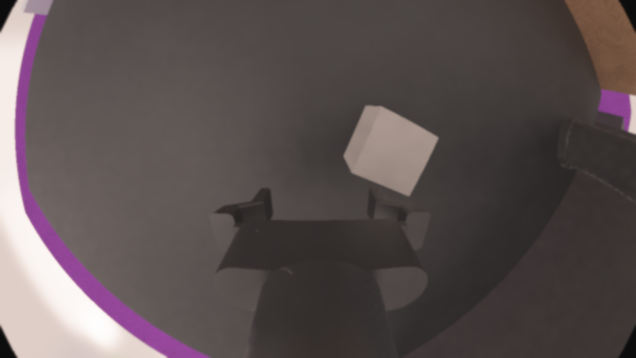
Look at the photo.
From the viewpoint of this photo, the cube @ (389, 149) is 15cm away.
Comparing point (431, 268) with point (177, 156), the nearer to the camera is point (177, 156).
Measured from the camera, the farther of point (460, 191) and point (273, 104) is point (460, 191).
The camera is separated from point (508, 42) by 15cm.
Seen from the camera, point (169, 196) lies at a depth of 22cm.
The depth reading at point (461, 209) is 23cm.
